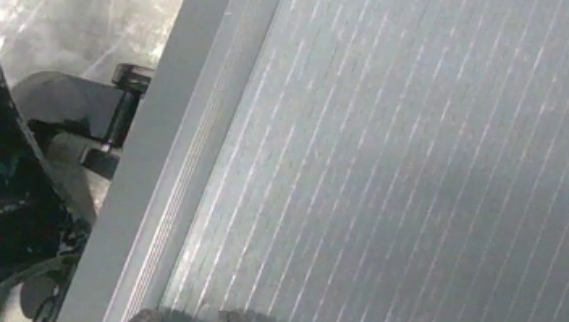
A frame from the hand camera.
In terms of depth, which comes first from the camera: the point at 464,287 or the point at 55,161?
=> the point at 464,287
distance camera the point at 484,167
Use cm. A rough figure will do.
=> 16 cm
Depth estimate for the point at 309,280, please. Use cm. A rough figure will do.
=> 15 cm
what depth is the point at 442,321 at
Use cm. A rough figure will do.
=> 15 cm
Q: distance between the point at 484,167 and the point at 55,161? Use cm. A rough figure will do.
=> 15 cm
i need the depth for the point at 531,73
Use cm. A rough figure will do.
=> 16 cm
